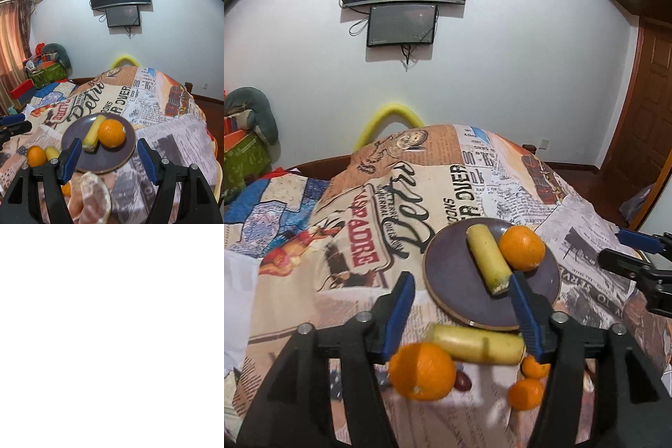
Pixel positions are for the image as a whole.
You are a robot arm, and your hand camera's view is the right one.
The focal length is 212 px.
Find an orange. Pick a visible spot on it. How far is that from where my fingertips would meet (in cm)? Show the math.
Where the fingertips would meet: pixel (463, 277), depth ~ 13.1 cm
Orange: pixel (521, 247), depth ~ 26.7 cm
Forward = object depth - fingertip depth = 26.7 - 13.1 = 13.6 cm
Right of the fingertips ~ 7.6 cm
Down from the fingertips ~ -0.3 cm
Distance = sqrt(forward**2 + right**2 + down**2) = sqrt(13.6**2 + 7.6**2 + (-0.3)**2) = 15.6 cm
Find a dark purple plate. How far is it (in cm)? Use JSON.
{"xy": [459, 275], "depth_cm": 27.6}
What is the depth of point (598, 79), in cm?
132.2
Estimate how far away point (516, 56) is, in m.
1.123
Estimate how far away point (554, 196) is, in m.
0.488
